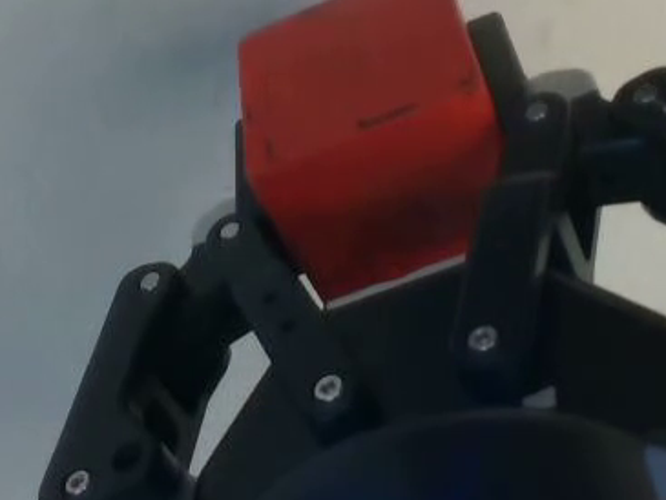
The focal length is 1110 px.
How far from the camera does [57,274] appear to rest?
0.395 metres

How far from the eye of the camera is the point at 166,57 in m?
0.335

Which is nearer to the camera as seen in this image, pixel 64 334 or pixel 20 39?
pixel 20 39

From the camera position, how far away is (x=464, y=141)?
18.1 cm

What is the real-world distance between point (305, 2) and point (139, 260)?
0.117 m

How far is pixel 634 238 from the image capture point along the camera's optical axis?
0.407m

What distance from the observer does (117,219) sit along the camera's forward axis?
1.243 ft

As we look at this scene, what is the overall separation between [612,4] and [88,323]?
0.215 metres

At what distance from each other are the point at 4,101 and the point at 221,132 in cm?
6.9

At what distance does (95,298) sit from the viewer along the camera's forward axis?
1.327 feet

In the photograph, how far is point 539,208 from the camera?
15.5 cm

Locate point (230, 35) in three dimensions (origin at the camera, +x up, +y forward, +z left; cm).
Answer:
(6.4, 33.2, 3.1)

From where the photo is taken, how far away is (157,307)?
18.0cm

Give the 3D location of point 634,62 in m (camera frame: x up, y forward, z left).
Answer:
(0.058, 0.354, -0.093)

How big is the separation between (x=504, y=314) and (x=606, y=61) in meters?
0.231

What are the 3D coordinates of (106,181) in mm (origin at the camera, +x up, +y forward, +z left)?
(23, 367, 76)

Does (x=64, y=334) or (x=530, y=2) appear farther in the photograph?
(x=64, y=334)

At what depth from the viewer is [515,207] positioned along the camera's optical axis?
0.513 feet

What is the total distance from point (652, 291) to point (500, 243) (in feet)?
0.962

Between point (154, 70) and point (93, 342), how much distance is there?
12.8cm
